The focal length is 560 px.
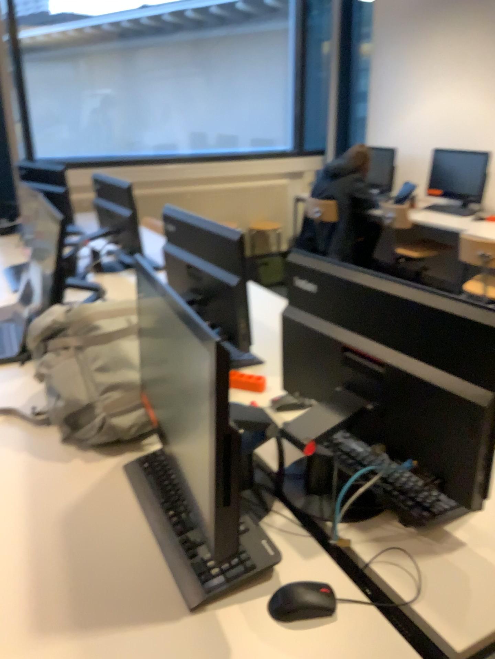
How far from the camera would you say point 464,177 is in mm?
4324

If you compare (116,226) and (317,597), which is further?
(116,226)

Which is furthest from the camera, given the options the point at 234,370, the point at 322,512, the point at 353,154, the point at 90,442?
the point at 353,154

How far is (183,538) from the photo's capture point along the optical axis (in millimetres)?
1047

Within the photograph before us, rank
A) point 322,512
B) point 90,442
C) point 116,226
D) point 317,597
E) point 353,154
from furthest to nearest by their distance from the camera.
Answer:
point 353,154 → point 116,226 → point 90,442 → point 322,512 → point 317,597

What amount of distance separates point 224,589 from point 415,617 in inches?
13.2

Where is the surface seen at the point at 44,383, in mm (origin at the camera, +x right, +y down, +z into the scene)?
(-538, 163, 1474)

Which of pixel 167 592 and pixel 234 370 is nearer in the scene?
pixel 167 592

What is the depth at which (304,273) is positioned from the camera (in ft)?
4.18

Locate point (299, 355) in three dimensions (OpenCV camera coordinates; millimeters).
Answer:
(127, 80, 1341)

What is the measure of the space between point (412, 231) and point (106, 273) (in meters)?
2.68

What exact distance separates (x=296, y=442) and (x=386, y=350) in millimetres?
270

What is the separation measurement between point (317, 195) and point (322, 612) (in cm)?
427

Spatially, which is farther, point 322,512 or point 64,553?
point 322,512

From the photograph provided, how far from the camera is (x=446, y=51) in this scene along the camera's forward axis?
177 inches

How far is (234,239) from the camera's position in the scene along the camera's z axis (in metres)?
1.65

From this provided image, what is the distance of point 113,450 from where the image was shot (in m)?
1.38

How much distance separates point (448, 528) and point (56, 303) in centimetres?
158

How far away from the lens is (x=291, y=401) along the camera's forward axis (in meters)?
1.46

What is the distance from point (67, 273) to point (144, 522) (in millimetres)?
1774

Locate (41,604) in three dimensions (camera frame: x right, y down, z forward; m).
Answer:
(-0.34, 0.48, 0.93)

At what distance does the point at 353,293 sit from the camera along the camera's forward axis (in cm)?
116

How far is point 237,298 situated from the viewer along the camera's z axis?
67.0 inches
